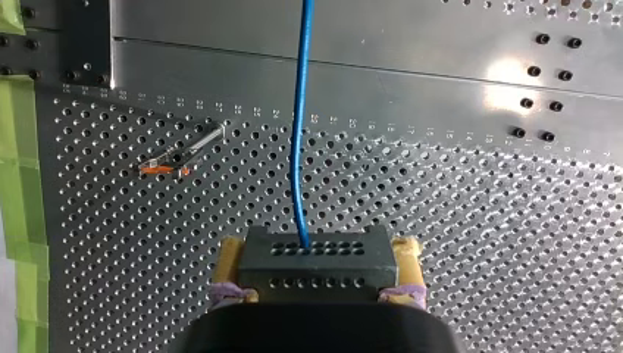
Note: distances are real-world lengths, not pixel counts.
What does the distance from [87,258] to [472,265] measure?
1.469 feet

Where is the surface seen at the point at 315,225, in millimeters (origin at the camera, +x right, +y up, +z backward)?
(2, -42, -499)

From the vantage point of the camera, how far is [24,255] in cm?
52.8

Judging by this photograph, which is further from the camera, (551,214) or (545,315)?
(545,315)

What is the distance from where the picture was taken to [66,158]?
1.600 feet

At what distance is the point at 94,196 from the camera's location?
1.640 ft

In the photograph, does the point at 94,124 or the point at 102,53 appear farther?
the point at 94,124

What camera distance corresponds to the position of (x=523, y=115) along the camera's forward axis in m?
0.448

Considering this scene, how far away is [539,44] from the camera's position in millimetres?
427

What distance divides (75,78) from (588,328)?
0.633m

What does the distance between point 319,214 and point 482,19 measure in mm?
255

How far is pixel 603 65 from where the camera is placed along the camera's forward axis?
0.429 m

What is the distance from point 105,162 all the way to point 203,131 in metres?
0.117

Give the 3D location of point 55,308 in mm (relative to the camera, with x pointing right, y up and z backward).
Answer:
(-319, -147, -549)

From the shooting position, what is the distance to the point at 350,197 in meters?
0.486

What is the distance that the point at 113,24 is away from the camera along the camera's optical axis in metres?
0.442

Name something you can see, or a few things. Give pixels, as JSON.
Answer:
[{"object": "dark connector block", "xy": [313, 259]}, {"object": "blue cable", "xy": [299, 125]}]

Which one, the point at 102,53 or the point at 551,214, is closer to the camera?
the point at 102,53
